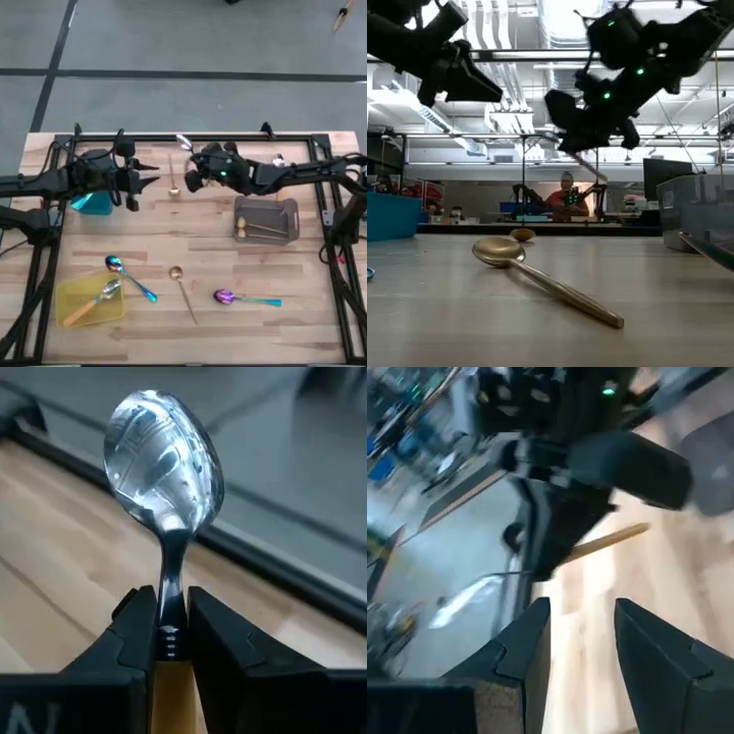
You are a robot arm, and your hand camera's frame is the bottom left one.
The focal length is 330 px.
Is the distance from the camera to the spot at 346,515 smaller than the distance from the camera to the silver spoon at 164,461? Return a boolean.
False
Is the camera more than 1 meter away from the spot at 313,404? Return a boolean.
True
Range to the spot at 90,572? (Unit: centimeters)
30.8 centimeters.
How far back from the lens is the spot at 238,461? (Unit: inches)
77.0 inches.
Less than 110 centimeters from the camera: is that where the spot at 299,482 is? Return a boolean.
False
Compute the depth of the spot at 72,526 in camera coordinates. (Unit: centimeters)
34.9 centimeters.
